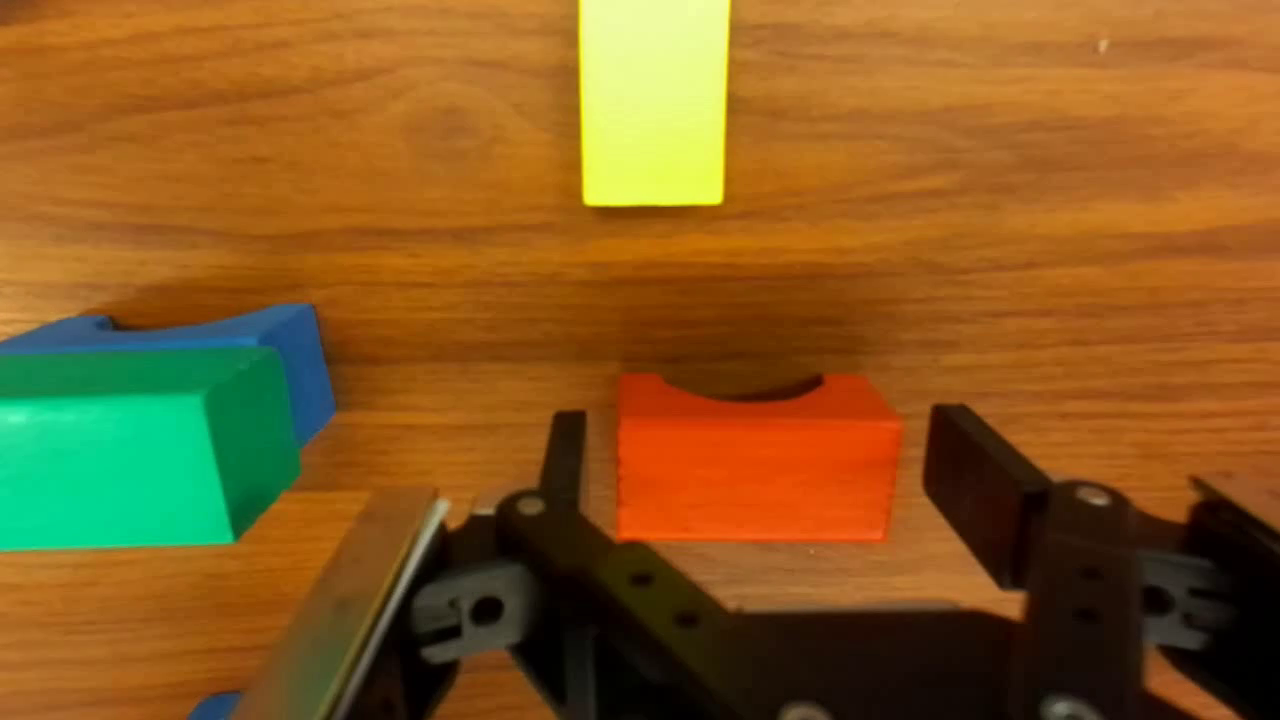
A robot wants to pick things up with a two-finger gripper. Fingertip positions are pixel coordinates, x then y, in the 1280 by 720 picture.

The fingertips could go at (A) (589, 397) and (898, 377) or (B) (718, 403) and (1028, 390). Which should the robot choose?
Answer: A

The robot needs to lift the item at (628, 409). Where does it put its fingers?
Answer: [[575, 415], [912, 408]]

